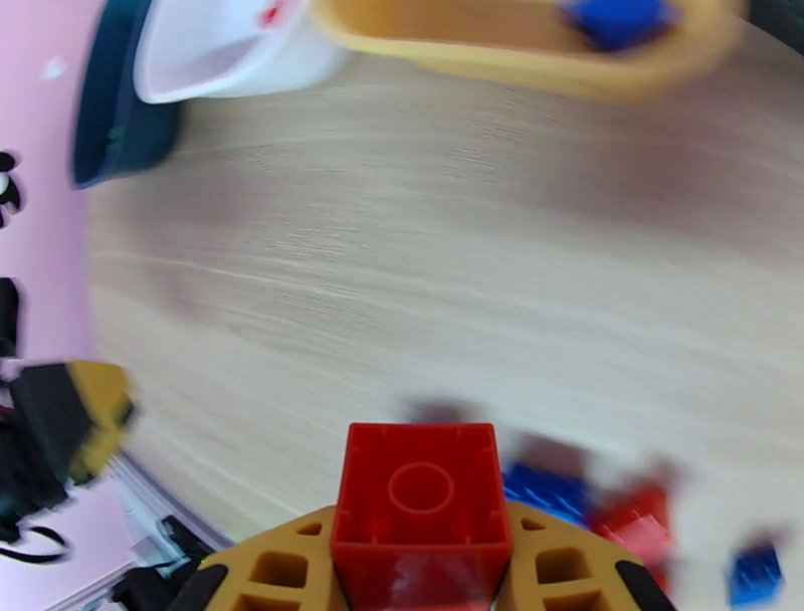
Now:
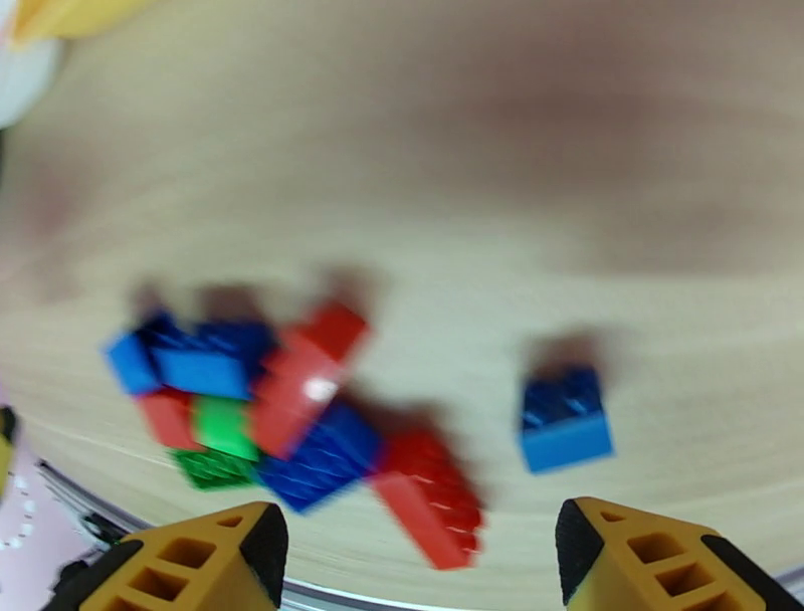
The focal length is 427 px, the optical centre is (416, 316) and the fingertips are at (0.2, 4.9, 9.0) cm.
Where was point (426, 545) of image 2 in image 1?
out of view
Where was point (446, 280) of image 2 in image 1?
[730, 483]
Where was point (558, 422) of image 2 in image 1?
[757, 579]
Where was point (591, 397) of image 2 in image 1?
[775, 566]
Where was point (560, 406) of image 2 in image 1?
[759, 569]
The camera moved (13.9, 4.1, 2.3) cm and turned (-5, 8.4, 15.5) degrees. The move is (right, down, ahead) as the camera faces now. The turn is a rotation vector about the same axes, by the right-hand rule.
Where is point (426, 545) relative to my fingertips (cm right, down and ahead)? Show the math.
In image 1: out of view, so can't triangulate
Depth ≈ 16.5 cm
Right of the camera ≈ 0.4 cm
Down from the camera ≈ 10.0 cm
From the fingertips = (right, down, depth) − fingertips = (0.4, 10.0, 16.5) − (0.2, 4.9, 9.0) = (0.2, 5.1, 7.5) cm
Between the fingers? no
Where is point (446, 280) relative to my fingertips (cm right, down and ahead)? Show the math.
In image 1: (730, 483)
Lens distortion: too large to triangulate
Depth ≈ 15.4 cm
Right of the camera = (x − centre x) × depth / focal length = (446 − 416) × 15.4 / 427 = 1.1 cm
Down from the camera = (y − centre y) × depth / focal length = (280 − 316) × 15.4 / 427 = -1.3 cm
From the fingertips = (right, down, depth) − fingertips = (1.1, -1.3, 15.4) − (0.2, 4.9, 9.0) = (0.9, -6.2, 6.4) cm
Between the fingers? no
